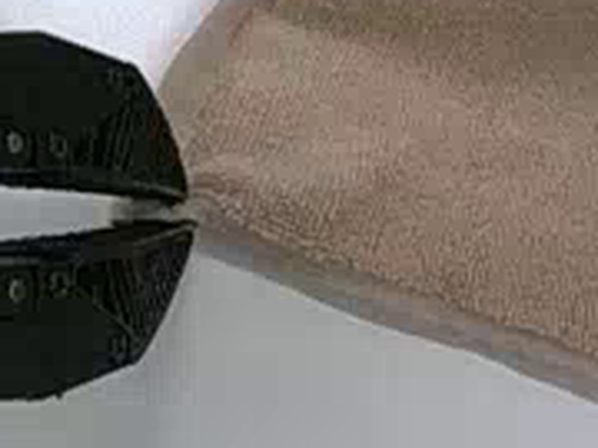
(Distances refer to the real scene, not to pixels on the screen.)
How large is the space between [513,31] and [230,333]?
0.479 ft

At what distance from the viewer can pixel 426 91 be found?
244 mm

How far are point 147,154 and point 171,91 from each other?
49 mm

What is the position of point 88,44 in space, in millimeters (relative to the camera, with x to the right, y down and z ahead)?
(-61, -53, 224)

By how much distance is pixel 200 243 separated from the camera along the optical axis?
206 mm

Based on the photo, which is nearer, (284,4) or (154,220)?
(154,220)

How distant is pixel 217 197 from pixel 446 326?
0.248 ft

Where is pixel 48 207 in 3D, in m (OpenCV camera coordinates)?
(-0.065, -0.004, 0.203)

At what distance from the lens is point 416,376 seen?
0.201 meters

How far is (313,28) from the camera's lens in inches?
9.50

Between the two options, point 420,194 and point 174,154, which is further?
point 420,194

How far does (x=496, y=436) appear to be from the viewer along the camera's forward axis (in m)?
0.198

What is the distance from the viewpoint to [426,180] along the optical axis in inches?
8.99

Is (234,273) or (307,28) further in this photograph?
(307,28)

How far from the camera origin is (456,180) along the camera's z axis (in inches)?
9.10

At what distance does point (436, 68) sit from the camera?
24.7cm

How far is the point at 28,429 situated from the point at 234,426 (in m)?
0.047

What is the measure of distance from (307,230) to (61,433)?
80mm

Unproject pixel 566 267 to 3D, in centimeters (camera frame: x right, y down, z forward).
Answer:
(8.6, 1.4, 22.3)

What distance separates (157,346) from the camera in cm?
19.3
